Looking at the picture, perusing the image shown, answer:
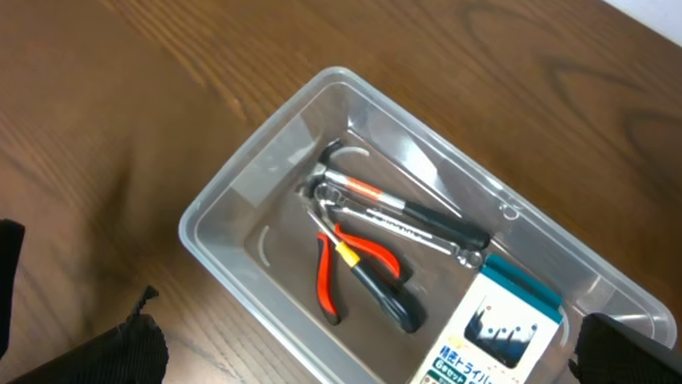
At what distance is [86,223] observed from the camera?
44.4 cm

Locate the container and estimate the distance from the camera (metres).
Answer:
(258,142), 0.318 metres

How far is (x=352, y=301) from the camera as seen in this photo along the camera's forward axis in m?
0.390

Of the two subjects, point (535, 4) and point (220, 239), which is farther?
point (535, 4)

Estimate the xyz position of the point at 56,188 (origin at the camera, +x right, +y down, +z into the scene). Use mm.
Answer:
(-293, -3, 458)

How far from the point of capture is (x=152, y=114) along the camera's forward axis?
18.48 inches

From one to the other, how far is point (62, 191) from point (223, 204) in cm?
23.4

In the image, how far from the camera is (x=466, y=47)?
44.4 centimetres

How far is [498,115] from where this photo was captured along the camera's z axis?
1.376 feet

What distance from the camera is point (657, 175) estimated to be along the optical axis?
0.384 m

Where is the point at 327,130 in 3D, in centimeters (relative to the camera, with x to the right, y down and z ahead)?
(-1.2, -5.7, 39.9)

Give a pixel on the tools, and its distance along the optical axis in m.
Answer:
(360, 272), 0.388 m

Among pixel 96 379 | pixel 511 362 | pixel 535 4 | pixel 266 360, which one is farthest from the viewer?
pixel 535 4

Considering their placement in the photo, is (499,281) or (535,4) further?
(535,4)

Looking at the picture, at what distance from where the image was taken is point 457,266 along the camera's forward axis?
0.386 m

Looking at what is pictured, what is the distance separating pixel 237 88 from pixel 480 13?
27.2 centimetres

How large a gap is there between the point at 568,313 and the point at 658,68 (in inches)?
10.41

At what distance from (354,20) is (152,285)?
0.341 meters

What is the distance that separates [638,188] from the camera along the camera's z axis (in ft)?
1.256
